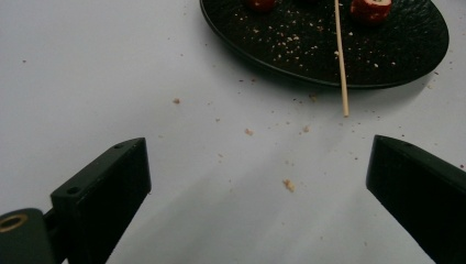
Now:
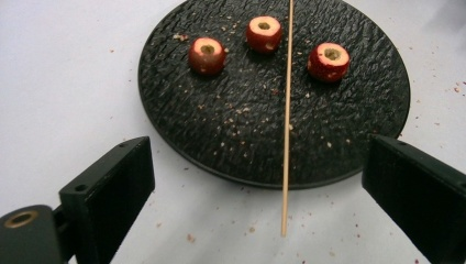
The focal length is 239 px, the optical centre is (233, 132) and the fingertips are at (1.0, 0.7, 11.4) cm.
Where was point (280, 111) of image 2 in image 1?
[327, 42]
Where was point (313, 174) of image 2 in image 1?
[365, 80]
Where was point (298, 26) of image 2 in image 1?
out of view
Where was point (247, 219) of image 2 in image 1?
[301, 122]
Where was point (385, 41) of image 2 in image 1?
out of view
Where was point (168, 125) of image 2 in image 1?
[230, 36]
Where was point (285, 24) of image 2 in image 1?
out of view
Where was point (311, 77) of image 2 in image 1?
[353, 21]
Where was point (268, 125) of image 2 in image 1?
[317, 51]
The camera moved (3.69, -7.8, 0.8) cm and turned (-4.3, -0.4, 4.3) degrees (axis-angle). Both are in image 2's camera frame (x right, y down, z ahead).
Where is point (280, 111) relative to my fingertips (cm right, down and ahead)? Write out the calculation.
In image 1: (327, 42)
Lens distortion: small
With the camera's turn undone = (327, 42) rotated by (4.3, 0.4, -4.3) degrees = (324, 13)
Parallax in y = 13 - 111 = -98 px
Pixels from centre = 13 - 132 = -119 px
Depth = (focal length * move down - pixels from centre * move ahead) / parallax = (239 * (-7.8) - (-119) * 0.8) / (-98) = (-1864.2 - (-95.2)) / (-98) = -1769 / (-98) = 18.1 cm
Right of the camera = (x - centre x) * depth / focal length = (280 - 233) * 18.1 / 239 = 3.6 cm
Down from the camera = (y - centre y) * depth / focal length = (111 - 132) * 18.1 / 239 = -1.6 cm
Offset = (right, down, depth) - fingertips = (3.6, -1.6, 18.1) - (1.0, 0.7, 11.4) = (2.6, -2.3, 6.7) cm
Would closing now pinch that exact spot? no
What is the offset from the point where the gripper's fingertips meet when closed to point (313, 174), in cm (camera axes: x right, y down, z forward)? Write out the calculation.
In image 1: (365, 80)
Lens distortion: small
With the camera's turn undone = (365, 80) rotated by (4.3, 0.4, -4.3) degrees = (365, 50)
Parallax in y = 50 - 174 = -124 px
Pixels from centre = 50 - 132 = -82 px
Depth = (focal length * move down - pixels from centre * move ahead) / parallax = (239 * (-7.8) - (-82) * 0.8) / (-124) = (-1864.2 - (-65.6)) / (-124) = -1798.6 / (-124) = 14.5 cm
Right of the camera = (x - centre x) * depth / focal length = (313 - 233) * 14.5 / 239 = 4.9 cm
Down from the camera = (y - centre y) * depth / focal length = (174 - 132) * 14.5 / 239 = 2.5 cm
Offset = (right, down, depth) - fingertips = (4.9, 2.5, 14.5) - (1.0, 0.7, 11.4) = (3.9, 1.8, 3.1) cm
Would closing now pinch that exact spot? no
